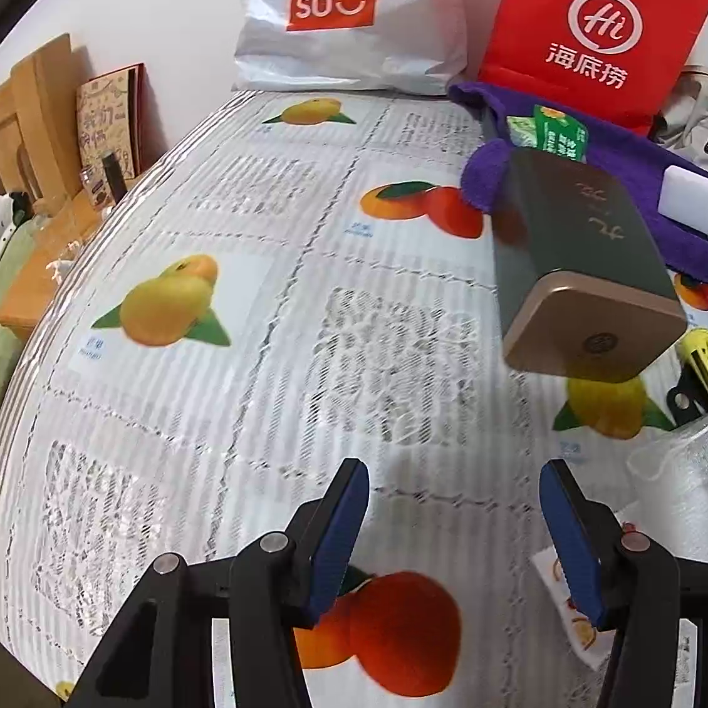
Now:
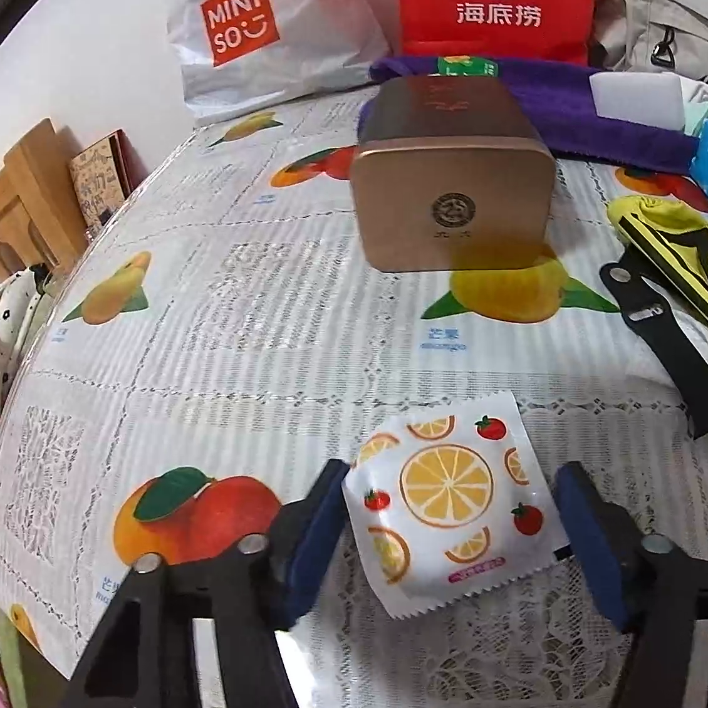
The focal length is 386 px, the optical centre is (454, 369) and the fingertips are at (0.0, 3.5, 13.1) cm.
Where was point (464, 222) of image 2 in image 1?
[602, 351]
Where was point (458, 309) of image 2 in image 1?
[577, 422]
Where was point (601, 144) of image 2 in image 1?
[672, 253]
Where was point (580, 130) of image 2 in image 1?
[662, 241]
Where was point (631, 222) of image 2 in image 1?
[700, 356]
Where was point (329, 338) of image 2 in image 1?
[477, 440]
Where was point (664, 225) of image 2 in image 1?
out of view
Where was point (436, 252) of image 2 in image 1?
[559, 359]
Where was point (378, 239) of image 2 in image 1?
[526, 347]
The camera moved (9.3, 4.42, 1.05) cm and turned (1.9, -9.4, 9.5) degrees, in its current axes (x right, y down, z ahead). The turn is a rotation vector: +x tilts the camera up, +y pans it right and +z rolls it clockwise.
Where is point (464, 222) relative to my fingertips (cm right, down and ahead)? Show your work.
Same point in image 1: (602, 351)
Lens distortion: small
Corrected for the turn = (602, 351) rotated by (-1.9, 9.4, -9.5) degrees = (675, 331)
Shift in x = 675 - 464 = 211 px
Pixels from centre = 675 - 454 = 221 px
Depth = (focal length * move right - pixels from centre * move ahead) / shift = (386 * 9.3 - 221 * 1.05) / 211 = (3589.8 - 232.05) / 211 = 3357.75 / 211 = 15.9 cm
Right of the camera: about 0.5 cm
Down from the camera: about -6.4 cm
Offset = (right, down, depth) - fingertips = (0.5, -6.4, 15.9) - (0.0, 3.5, 13.1) = (0.5, -9.9, 2.8) cm
Between the fingers? no
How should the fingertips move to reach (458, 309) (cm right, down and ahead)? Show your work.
Same point in image 1: (577, 422)
Lens distortion: small
Corrected for the turn = (577, 422) rotated by (-1.9, 9.4, -9.5) degrees = (661, 411)
Shift in x = 661 - 458 = 203 px
Pixels from centre = 661 - 454 = 207 px
Depth = (focal length * move right - pixels from centre * move ahead) / shift = (386 * 9.3 - 207 * 1.05) / 203 = (3589.8 - 217.35) / 203 = 3372.45 / 203 = 16.6 cm
Right of the camera = (x - centre x) * depth / focal length = (458 - 454) * 16.6 / 386 = 0.2 cm
Down from the camera = (y - centre y) * depth / focal length = (309 - 369) * 16.6 / 386 = -2.6 cm
Offset = (right, down, depth) - fingertips = (0.2, -2.6, 16.6) - (0.0, 3.5, 13.1) = (0.2, -6.1, 3.5) cm
Between the fingers? no
